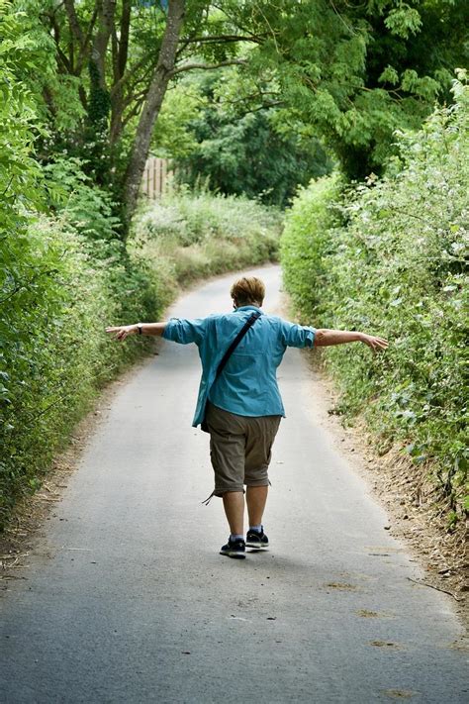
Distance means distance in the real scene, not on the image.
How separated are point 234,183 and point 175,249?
16595 mm

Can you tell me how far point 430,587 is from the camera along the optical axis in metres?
7.00

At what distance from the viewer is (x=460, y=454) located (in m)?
7.31

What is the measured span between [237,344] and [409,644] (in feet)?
8.79

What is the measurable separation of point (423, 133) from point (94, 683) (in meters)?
9.10

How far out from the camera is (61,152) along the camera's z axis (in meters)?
20.5

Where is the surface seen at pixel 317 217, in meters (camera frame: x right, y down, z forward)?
(1.66, -2.70, 21.22)

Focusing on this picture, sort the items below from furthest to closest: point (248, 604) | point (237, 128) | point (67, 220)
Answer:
point (237, 128), point (67, 220), point (248, 604)

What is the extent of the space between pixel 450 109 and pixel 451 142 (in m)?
1.21

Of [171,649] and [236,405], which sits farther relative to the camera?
[236,405]

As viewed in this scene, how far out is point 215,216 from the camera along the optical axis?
135ft

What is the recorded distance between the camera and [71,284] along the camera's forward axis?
1128cm

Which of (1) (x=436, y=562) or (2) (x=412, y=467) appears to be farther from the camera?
(2) (x=412, y=467)

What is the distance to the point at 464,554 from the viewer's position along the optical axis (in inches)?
297

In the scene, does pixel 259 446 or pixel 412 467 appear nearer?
pixel 259 446

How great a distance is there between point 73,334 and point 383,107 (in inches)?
386

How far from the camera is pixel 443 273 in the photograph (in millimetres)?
9844

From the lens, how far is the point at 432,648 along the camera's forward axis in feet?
18.6

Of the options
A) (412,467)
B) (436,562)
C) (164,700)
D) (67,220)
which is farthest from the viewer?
(67,220)

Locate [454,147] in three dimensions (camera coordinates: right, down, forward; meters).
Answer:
(2.28, -2.12, 10.95)

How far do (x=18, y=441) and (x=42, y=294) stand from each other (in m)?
1.62

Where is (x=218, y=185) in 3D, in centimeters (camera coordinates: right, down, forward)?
(-78, -791, 5034)

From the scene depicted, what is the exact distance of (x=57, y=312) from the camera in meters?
8.02
